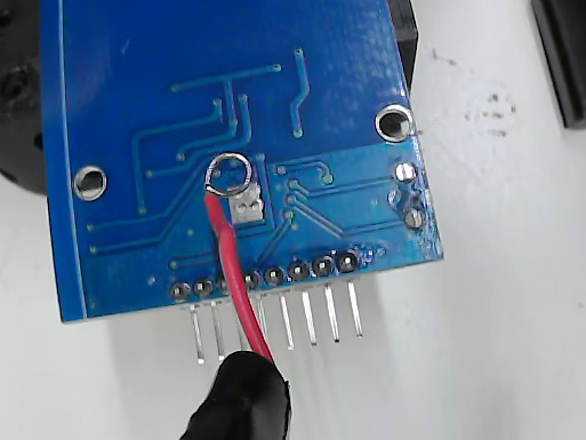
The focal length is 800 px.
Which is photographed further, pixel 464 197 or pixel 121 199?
pixel 464 197

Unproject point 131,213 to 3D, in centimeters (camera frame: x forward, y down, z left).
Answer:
(17.5, -0.1, 3.6)

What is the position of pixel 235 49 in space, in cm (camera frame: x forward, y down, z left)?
(18.2, -4.0, 1.4)

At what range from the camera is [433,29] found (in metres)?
0.260

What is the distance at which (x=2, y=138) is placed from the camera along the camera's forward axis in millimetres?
198

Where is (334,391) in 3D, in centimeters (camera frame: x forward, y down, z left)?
(24.0, 5.3, -1.2)

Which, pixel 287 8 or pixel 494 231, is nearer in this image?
pixel 287 8

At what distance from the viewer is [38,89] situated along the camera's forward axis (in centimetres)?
19.0

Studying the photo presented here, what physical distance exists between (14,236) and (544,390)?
0.186 m

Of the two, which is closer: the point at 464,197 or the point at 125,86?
the point at 125,86

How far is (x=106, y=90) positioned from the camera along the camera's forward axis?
0.182 m

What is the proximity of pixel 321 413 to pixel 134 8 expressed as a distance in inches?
5.26

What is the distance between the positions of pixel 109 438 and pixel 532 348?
0.461 ft

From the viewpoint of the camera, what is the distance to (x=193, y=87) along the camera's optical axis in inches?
7.10

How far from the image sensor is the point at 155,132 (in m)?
0.179

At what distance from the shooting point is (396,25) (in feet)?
0.598

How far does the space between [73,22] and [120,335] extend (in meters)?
0.108

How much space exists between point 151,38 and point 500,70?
0.126 meters

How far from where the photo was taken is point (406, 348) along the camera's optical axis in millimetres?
241

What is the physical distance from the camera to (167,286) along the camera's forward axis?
0.171 m

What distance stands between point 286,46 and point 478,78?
3.87 inches
